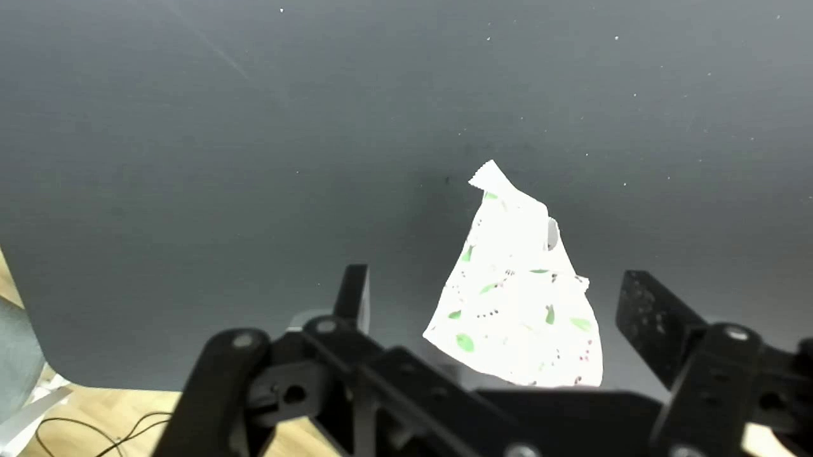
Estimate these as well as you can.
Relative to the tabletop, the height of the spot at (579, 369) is 27 cm.
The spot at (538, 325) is 25 cm above the tabletop.
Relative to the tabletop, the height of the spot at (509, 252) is 19 cm.
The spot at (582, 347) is 26 cm above the tabletop.
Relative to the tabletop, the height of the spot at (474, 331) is 23 cm.
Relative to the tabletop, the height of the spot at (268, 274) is 0 cm.
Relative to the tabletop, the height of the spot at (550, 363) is 26 cm.
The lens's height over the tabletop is 49 cm.
